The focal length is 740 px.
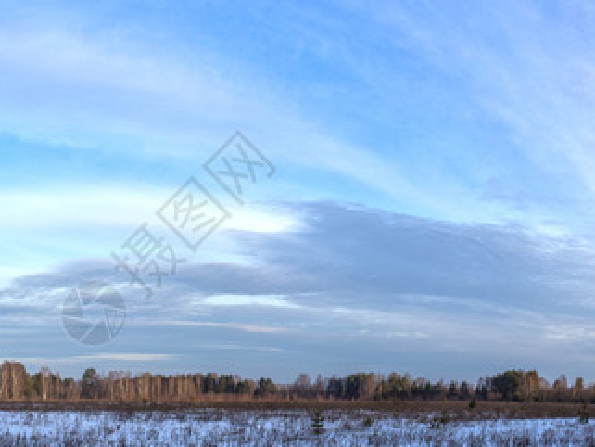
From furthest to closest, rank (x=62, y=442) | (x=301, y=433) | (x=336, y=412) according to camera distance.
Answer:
(x=336, y=412) → (x=301, y=433) → (x=62, y=442)

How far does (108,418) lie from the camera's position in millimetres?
29497

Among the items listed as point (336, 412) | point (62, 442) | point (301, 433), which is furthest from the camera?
point (336, 412)

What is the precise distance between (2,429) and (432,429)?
541 inches

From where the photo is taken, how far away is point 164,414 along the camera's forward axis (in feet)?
114

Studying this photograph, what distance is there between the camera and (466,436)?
71.2ft

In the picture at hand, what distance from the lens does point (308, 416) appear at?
3340 centimetres

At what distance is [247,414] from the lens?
116 feet

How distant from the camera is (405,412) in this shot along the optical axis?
4078 centimetres

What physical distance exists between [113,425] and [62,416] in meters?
7.80

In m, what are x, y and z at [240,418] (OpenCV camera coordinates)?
(-2.46, 8.26, 31.04)

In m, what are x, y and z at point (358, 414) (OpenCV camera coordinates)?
(2.85, 9.39, 36.92)

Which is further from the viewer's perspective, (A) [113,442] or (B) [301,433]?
(B) [301,433]

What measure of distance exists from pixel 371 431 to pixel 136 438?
7.97 meters

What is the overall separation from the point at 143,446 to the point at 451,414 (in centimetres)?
2484

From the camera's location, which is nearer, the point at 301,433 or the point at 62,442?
the point at 62,442

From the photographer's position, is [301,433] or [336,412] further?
[336,412]

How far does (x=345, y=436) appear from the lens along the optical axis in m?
21.2

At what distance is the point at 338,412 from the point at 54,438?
79.3ft

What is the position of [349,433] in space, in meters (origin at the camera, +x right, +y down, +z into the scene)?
(1.49, 6.36, 22.77)

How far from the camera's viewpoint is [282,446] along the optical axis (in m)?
17.9

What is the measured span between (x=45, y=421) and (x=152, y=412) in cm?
1177

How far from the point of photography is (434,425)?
26.3 m
